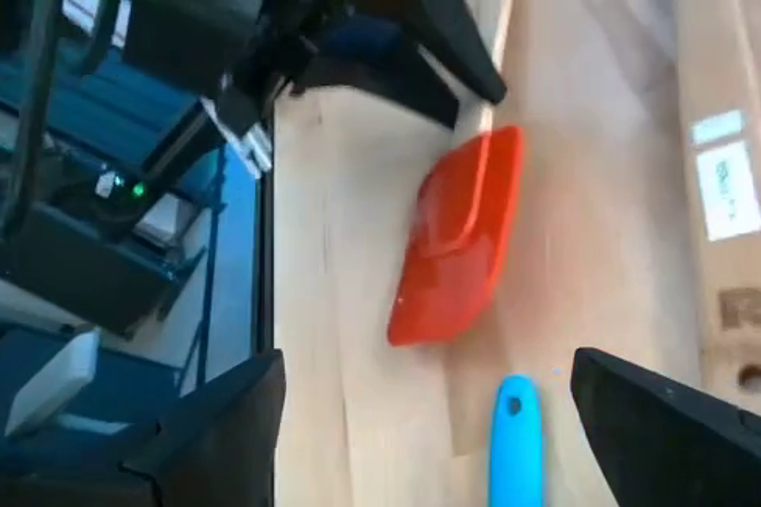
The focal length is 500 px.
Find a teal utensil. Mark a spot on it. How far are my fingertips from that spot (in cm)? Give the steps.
Where the fingertips would meet: pixel (437, 365), depth ≈ 10.9 cm
Teal utensil: pixel (512, 467), depth ≈ 15.5 cm
Ahead = object depth − fingertip depth = 15.5 − 10.9 = 4.6 cm
Right of the fingertips ≈ 2.8 cm
Down from the fingertips ≈ 4.0 cm
Straight-line distance = √(ahead² + right² + down²) = √(4.6² + 2.8² + 4.0²) = 6.7 cm
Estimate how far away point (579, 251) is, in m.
0.178
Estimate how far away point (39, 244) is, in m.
2.346
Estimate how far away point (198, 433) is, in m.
0.067
